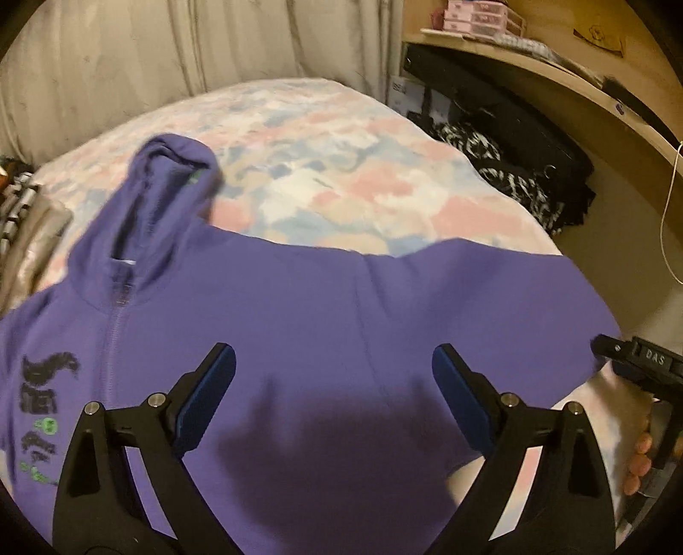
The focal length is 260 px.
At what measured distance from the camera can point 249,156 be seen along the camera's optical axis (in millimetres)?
397

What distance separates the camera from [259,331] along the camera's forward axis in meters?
0.191

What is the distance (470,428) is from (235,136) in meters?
0.568

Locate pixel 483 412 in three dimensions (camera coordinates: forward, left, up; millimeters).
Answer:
(67, -48, -46)

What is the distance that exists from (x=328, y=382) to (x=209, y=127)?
61.5 centimetres

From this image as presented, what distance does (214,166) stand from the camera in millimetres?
312

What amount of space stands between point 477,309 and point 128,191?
0.440 metres

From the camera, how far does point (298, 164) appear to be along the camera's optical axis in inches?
14.83

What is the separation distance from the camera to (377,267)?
234 mm

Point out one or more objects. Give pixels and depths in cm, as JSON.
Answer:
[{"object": "bed", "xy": [341, 170], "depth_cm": 36.7}]

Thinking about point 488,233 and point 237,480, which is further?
point 488,233

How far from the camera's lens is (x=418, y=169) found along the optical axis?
37.5cm

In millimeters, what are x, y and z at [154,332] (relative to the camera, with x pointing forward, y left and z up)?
(183, 154, -52)

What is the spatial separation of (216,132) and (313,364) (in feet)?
1.782

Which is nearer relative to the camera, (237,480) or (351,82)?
(237,480)

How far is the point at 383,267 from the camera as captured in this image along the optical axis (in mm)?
234

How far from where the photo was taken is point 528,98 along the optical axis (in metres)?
0.539

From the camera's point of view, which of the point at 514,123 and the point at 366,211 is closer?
the point at 366,211
